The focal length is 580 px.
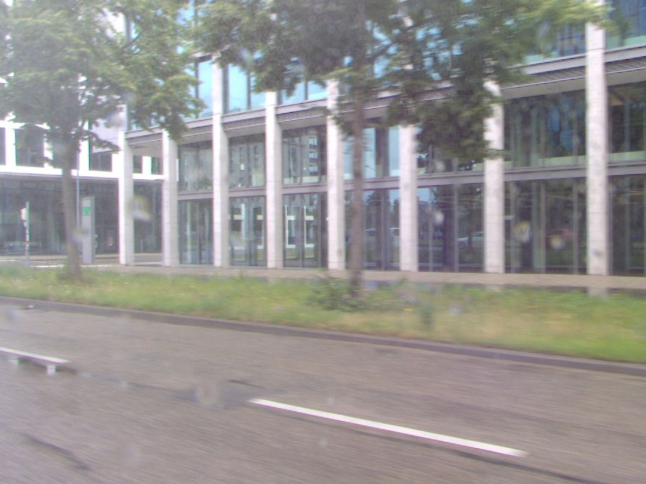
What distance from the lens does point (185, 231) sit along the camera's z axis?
38.5 m

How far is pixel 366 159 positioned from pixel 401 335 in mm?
3921

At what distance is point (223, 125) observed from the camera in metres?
30.1

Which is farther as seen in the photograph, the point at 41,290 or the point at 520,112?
the point at 520,112

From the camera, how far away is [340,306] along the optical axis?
1065 centimetres

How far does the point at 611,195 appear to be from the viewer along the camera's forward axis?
64.0ft

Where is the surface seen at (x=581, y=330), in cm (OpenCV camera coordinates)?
(384, 128, 814)

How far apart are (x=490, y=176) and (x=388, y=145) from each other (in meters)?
8.48

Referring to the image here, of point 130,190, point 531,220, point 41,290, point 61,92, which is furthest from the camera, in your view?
point 130,190

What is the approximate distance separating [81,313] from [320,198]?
1683 centimetres

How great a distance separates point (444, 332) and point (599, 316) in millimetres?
3048

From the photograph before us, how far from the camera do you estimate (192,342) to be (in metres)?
8.75

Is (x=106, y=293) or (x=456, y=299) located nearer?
(x=456, y=299)

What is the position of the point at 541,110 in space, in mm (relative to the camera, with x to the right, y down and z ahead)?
(8363, -4852, 21044)

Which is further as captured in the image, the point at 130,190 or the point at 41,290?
the point at 130,190

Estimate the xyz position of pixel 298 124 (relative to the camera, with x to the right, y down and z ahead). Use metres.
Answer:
(-1.07, -5.42, 27.94)

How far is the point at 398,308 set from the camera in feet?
35.8

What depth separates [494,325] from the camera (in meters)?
8.54

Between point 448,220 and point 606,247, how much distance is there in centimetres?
840

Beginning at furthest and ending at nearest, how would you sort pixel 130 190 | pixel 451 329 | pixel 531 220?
pixel 130 190 → pixel 531 220 → pixel 451 329

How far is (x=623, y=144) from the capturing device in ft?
67.4

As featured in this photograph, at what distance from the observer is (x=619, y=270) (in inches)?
816

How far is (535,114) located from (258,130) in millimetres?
13861
